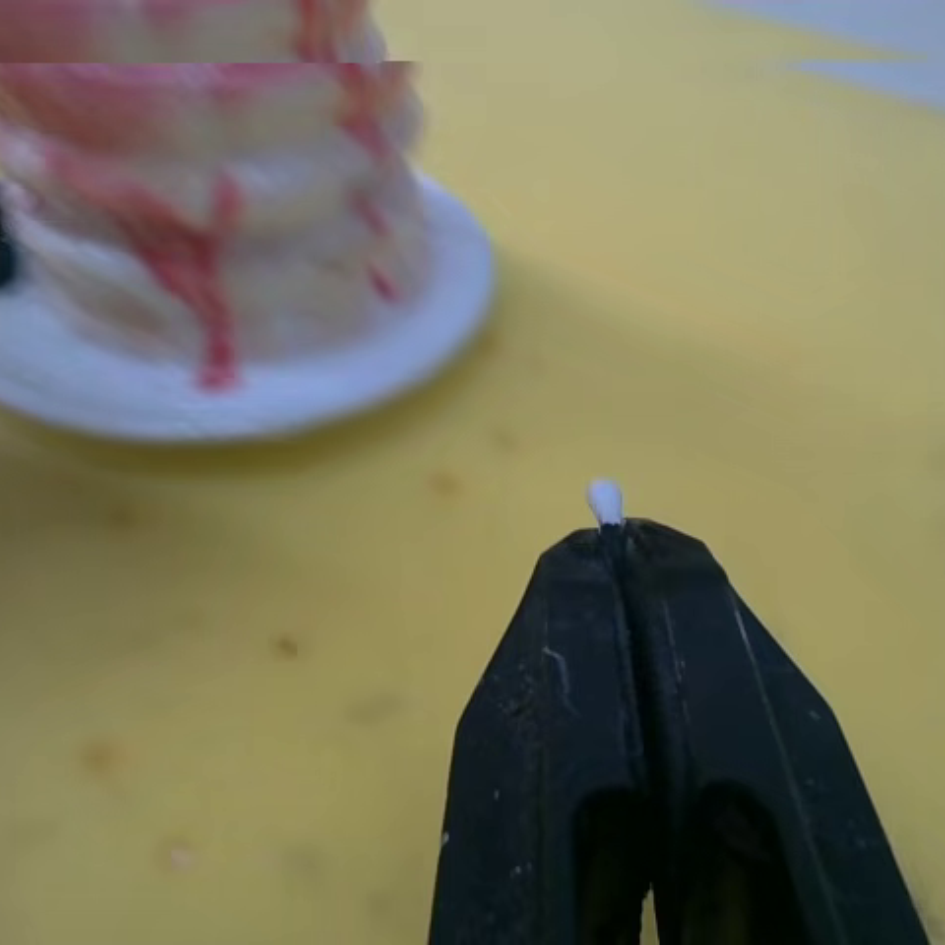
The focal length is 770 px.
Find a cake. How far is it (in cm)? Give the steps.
Location: (215, 211)
Opposite edges: (0, 194), (418, 194)
Span in pixels = 418 − 0 = 418 px
Real span ≈ 7.7 cm
Distance = focal length × real span ÷ span in pixels = 770 × 7.7 ÷ 418 = 14.2 cm
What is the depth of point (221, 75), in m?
0.12
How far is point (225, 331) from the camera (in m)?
0.14
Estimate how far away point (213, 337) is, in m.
0.14
